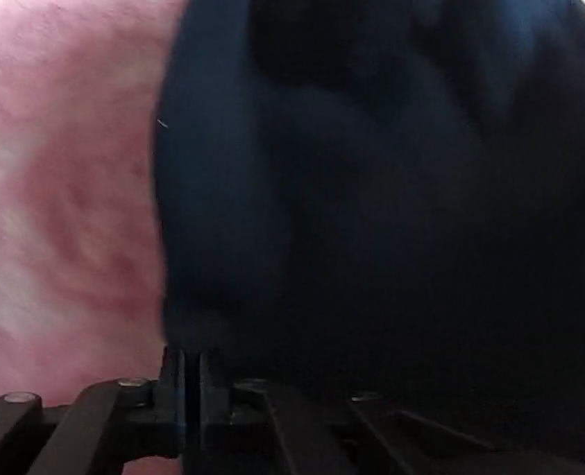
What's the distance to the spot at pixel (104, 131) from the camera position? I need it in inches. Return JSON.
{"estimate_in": 8.2}
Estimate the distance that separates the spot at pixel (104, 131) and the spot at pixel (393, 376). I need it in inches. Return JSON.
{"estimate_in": 6.0}
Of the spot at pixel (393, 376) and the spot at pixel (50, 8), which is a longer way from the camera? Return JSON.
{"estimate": "spot at pixel (50, 8)"}
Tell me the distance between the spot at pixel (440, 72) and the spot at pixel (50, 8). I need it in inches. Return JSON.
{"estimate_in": 8.2}
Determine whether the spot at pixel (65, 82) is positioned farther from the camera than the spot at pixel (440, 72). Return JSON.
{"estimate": true}
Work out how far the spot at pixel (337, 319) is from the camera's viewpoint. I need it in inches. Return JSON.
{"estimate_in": 6.1}
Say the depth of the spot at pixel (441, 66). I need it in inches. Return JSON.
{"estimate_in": 6.5}
